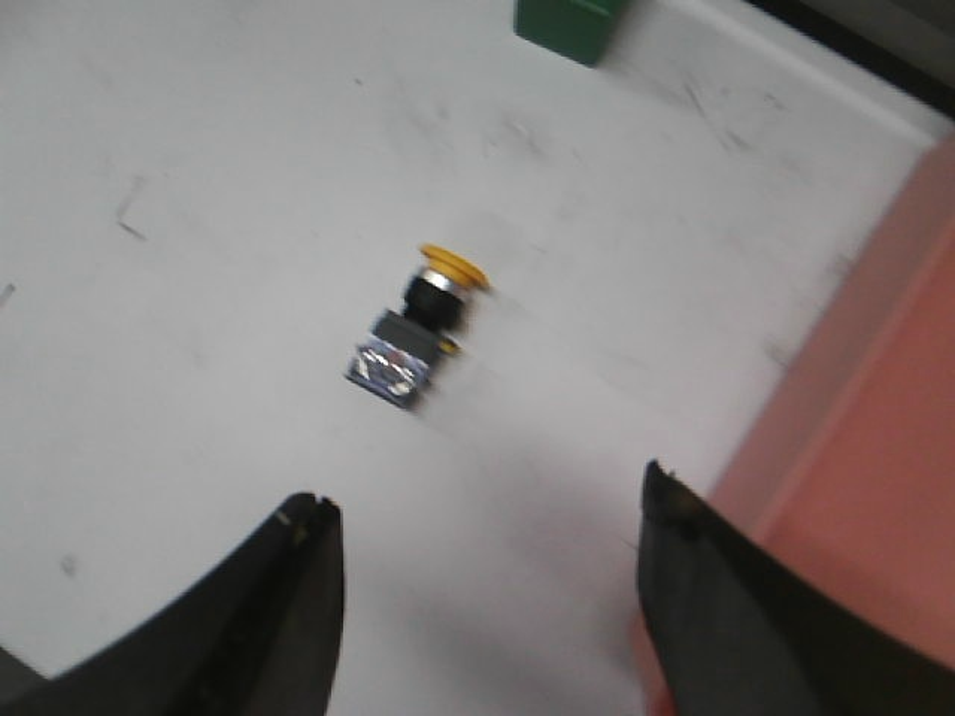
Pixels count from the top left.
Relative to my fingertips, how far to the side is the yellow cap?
Left by 2 centimeters.
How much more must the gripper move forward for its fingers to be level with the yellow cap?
23 centimeters.
